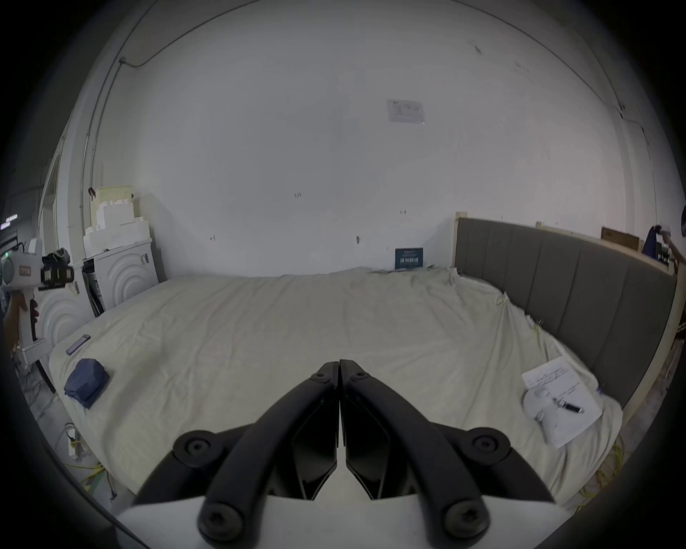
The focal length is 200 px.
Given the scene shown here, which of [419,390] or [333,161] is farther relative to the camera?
[333,161]

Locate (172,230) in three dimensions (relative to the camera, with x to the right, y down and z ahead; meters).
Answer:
(-1.330, -0.343, 1.183)

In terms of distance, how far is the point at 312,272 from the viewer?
123.9cm

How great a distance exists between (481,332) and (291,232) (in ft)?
3.523

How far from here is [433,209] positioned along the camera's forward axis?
110.2 cm

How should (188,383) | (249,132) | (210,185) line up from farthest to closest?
(210,185)
(249,132)
(188,383)

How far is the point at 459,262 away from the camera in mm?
1008

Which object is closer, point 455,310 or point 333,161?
point 455,310

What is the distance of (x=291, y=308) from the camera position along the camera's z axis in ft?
2.393

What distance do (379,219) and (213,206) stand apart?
42.80 inches

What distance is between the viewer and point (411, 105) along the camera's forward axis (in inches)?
35.64

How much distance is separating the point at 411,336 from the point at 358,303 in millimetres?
262

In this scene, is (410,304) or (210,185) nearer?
(410,304)

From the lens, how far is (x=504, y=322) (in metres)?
0.481

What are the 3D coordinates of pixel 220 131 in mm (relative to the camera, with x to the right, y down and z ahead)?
(-822, -956, 967)

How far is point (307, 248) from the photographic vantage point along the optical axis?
120.0 centimetres

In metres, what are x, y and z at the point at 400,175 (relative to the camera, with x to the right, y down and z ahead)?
(0.330, -0.574, 1.052)

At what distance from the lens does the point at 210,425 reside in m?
0.263

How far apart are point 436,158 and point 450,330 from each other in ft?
3.333

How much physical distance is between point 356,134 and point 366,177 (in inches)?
10.62

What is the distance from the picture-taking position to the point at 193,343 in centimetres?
49.6

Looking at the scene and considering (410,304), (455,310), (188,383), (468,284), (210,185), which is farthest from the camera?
(210,185)

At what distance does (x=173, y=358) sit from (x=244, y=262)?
89.6 cm
